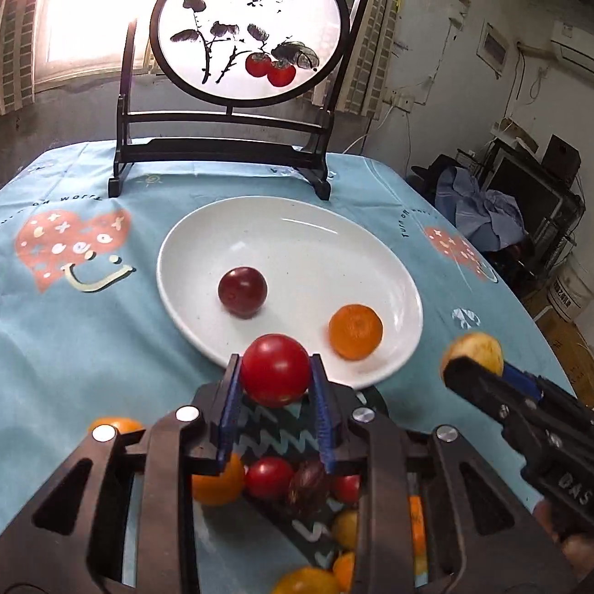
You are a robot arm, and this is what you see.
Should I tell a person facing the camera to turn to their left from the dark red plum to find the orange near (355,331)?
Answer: Yes
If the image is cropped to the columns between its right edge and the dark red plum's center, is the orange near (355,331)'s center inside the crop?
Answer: Yes
